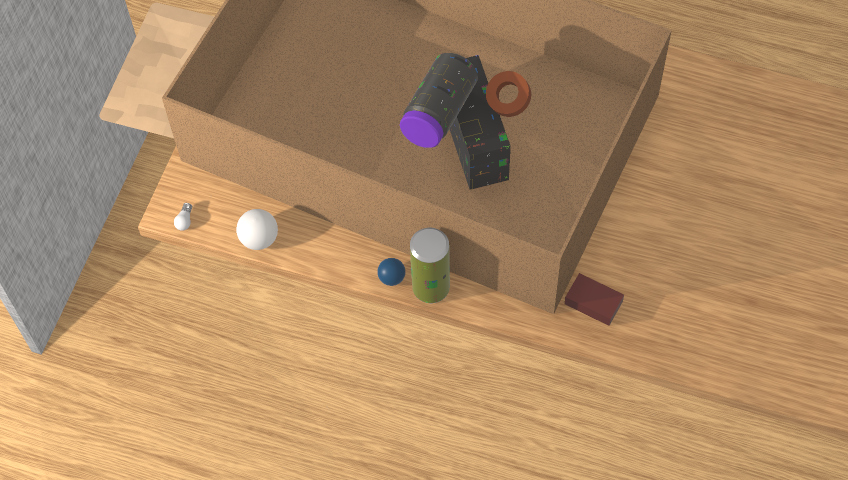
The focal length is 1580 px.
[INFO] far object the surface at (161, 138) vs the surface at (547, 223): the surface at (161, 138)
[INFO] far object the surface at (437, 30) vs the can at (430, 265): the surface at (437, 30)
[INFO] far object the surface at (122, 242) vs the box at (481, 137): the surface at (122, 242)
